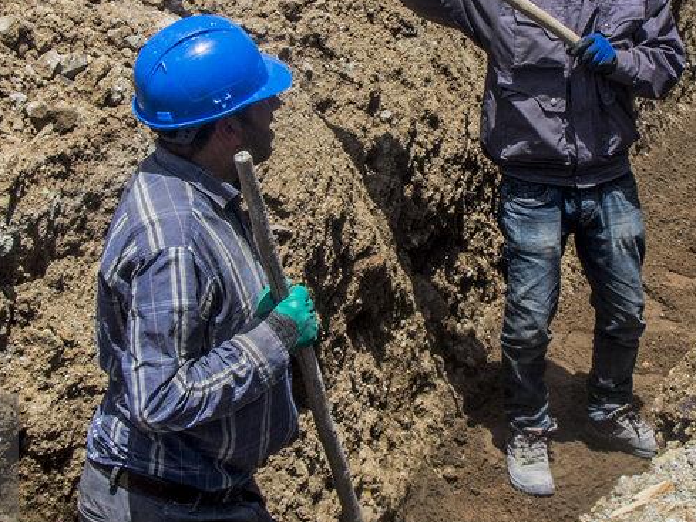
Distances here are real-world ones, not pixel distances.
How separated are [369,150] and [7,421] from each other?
200 centimetres

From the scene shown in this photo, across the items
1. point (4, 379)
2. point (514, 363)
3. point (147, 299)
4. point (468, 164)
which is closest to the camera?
point (147, 299)

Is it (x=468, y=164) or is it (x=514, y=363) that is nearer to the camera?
(x=514, y=363)

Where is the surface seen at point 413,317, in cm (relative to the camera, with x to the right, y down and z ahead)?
(27, 23, 517)

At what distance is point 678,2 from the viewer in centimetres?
757

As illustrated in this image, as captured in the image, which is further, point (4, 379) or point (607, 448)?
point (607, 448)

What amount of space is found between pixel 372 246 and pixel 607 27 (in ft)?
3.98

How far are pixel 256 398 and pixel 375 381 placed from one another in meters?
1.94

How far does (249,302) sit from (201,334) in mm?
178

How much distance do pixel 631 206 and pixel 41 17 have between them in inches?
91.7

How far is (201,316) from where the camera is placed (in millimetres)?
2751

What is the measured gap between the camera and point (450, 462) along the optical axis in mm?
5072

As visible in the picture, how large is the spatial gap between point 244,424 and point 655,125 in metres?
4.80

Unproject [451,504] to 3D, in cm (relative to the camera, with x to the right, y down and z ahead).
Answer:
(39, 92, 488)

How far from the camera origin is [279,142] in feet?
15.0

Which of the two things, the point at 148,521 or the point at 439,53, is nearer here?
the point at 148,521

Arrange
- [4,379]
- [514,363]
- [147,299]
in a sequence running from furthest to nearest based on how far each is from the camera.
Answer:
1. [514,363]
2. [4,379]
3. [147,299]

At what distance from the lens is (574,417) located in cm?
527

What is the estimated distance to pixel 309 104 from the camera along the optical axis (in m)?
4.92

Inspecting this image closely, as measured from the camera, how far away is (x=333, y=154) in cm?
479

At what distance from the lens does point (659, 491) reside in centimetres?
379

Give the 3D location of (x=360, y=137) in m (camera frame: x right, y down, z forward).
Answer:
(0.05, -0.51, 5.06)

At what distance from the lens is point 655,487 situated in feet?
12.6
